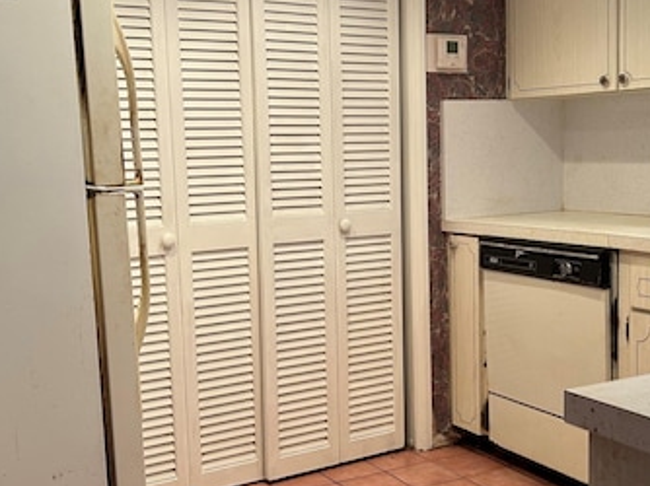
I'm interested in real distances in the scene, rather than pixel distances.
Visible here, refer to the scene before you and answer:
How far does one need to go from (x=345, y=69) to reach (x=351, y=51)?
70 mm

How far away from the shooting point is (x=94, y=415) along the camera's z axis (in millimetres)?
2281

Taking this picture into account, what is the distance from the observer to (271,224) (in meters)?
3.40

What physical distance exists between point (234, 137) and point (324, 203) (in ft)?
1.39

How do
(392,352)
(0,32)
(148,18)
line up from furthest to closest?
(392,352)
(148,18)
(0,32)

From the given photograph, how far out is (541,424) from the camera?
3.34 meters

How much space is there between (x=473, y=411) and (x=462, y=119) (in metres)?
1.13

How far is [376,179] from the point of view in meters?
3.62

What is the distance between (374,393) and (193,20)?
5.06 ft

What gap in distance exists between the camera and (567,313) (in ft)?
10.5

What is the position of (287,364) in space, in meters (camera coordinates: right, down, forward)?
(-0.14, 0.44, 3.49)

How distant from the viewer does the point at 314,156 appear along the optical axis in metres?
3.47

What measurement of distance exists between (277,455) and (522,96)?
1678mm

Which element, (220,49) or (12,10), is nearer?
(12,10)

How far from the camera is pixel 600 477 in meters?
1.38

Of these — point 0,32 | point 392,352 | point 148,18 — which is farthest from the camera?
point 392,352

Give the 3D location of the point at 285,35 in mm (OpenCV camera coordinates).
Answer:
(-137, -720, 3374)

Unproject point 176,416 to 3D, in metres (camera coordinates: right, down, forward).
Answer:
(-0.50, 0.59, 3.29)

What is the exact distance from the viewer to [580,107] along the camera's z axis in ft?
12.9

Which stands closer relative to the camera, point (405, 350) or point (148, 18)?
point (148, 18)

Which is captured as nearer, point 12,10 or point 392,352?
point 12,10

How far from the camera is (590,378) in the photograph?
3134 mm

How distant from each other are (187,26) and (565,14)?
1.37 meters
